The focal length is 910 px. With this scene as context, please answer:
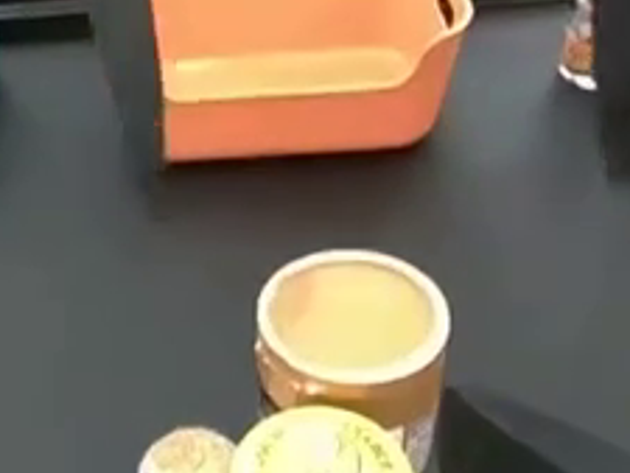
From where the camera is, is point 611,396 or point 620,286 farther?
point 620,286

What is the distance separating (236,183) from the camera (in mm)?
538

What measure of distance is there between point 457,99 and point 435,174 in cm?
8.4

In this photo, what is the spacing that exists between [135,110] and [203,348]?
29.5 centimetres

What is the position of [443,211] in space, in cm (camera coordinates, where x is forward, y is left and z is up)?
(52.2, -6.7, 1.3)

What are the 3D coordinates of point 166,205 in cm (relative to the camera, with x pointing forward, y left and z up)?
(51.9, 8.6, 1.8)

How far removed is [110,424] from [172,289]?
0.304 feet

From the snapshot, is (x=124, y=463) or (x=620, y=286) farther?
(x=620, y=286)

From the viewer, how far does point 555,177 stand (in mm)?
547

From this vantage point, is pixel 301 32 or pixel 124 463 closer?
pixel 124 463

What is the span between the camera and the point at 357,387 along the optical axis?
274 mm

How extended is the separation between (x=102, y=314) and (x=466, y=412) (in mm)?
367

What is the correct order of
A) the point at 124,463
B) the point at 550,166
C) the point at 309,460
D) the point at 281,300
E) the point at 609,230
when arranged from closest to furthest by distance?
the point at 309,460 → the point at 281,300 → the point at 124,463 → the point at 609,230 → the point at 550,166

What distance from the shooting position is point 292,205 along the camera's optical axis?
1.713ft

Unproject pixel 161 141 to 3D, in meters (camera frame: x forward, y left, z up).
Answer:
(0.155, 0.027, 0.016)

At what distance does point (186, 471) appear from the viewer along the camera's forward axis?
0.307 metres

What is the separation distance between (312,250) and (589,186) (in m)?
0.161

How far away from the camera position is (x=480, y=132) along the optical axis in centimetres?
58.3

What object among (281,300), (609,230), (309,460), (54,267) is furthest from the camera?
(609,230)

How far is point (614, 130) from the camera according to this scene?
17.2 centimetres

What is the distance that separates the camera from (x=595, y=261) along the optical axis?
0.491m

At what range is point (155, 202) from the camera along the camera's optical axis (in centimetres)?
52.1

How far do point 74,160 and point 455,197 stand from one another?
0.744 ft
